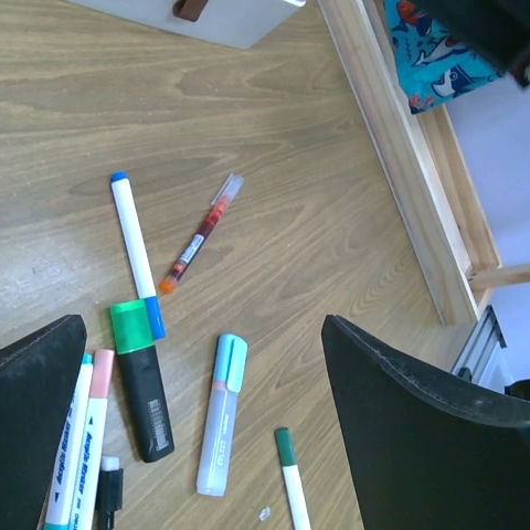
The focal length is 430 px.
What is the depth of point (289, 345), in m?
0.41
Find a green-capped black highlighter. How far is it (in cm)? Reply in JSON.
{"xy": [137, 359], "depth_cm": 28.3}
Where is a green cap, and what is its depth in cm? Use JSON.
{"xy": [133, 336], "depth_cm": 28.4}
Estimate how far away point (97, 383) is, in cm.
26.7
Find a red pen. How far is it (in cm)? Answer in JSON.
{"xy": [229, 192], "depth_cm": 39.1}
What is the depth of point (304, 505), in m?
0.37
